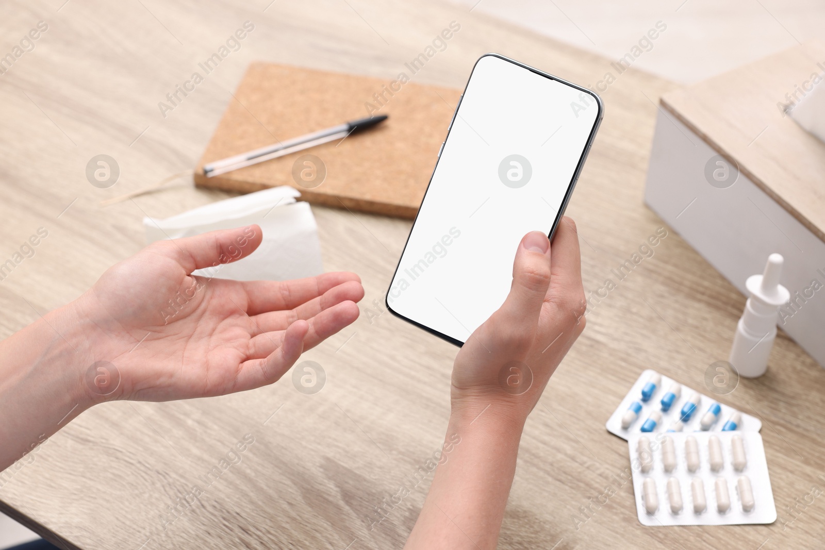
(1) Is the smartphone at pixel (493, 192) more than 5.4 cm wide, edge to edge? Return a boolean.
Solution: true
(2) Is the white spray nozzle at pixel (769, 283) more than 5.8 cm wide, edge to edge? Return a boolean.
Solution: false
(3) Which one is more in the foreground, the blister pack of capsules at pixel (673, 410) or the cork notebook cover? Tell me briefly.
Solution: That would be the blister pack of capsules.
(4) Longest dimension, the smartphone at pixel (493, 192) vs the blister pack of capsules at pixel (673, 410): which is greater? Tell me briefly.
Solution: The smartphone comes out bigger.
